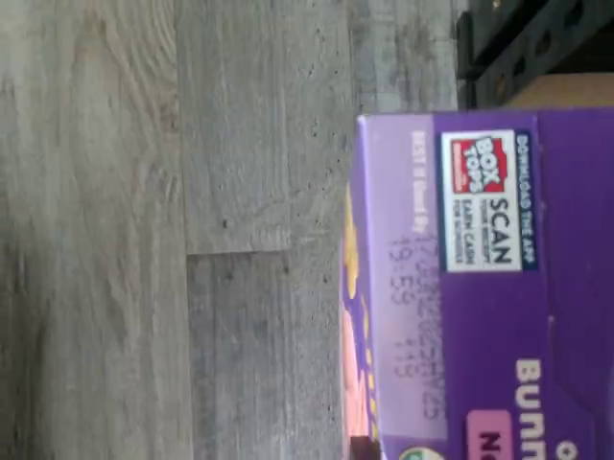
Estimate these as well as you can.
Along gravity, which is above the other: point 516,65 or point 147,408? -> Point 516,65.
